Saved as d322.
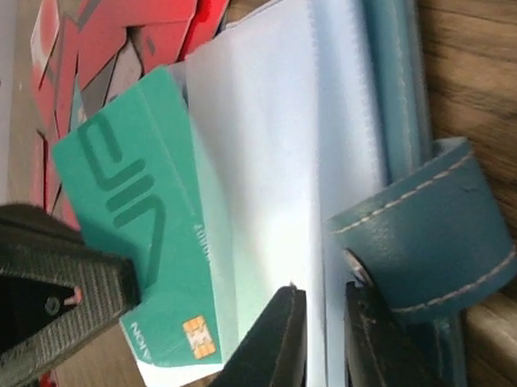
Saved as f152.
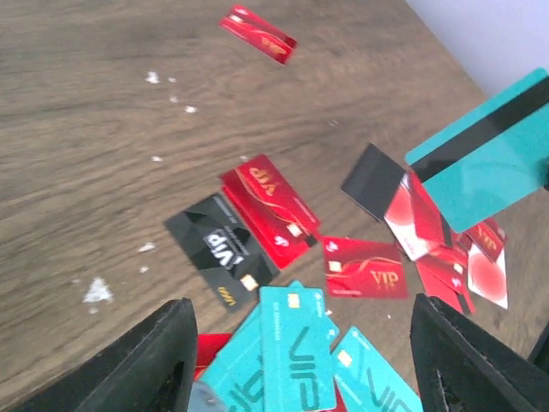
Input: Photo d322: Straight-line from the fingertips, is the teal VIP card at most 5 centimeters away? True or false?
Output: false
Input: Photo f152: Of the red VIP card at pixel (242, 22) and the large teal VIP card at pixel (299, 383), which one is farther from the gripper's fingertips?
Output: the red VIP card
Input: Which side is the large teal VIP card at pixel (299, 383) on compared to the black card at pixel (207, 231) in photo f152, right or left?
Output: right
